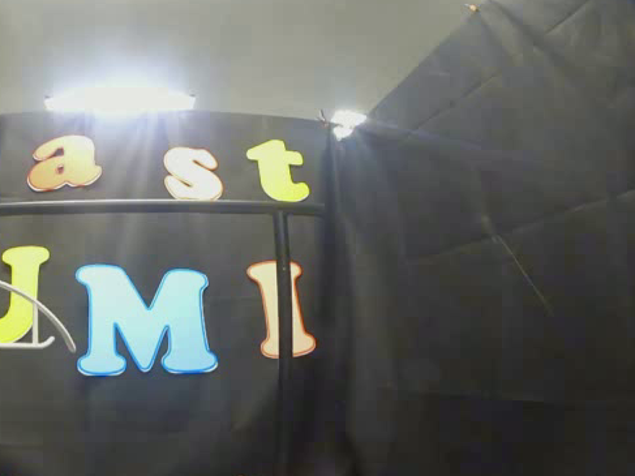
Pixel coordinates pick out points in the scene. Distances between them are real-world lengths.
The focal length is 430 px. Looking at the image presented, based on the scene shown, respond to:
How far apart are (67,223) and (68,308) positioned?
0.280m

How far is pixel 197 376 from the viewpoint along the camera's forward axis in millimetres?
876

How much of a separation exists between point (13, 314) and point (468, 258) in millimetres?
1062

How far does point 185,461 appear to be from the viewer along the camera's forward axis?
765 mm

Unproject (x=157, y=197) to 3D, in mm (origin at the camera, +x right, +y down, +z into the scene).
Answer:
(-441, -135, 1107)

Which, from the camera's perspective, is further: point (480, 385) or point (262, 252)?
point (262, 252)

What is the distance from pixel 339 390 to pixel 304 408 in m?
0.104

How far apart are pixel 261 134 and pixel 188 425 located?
106.7cm

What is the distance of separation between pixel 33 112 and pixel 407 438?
1.527 m

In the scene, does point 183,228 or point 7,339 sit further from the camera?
point 183,228

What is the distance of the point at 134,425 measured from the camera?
2.478ft

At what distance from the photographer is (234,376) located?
3.000ft

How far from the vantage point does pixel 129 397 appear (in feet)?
2.573

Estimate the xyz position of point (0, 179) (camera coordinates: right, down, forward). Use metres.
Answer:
(-0.883, -0.232, 0.944)

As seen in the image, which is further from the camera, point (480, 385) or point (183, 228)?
point (183, 228)

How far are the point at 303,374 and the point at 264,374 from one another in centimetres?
10.7

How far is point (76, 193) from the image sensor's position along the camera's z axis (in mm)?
1017

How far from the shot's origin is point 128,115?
1.247 m

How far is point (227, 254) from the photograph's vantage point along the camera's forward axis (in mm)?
1084

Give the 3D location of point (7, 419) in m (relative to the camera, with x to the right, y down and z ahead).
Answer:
(-0.646, 0.454, 0.638)

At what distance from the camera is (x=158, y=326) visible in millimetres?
893
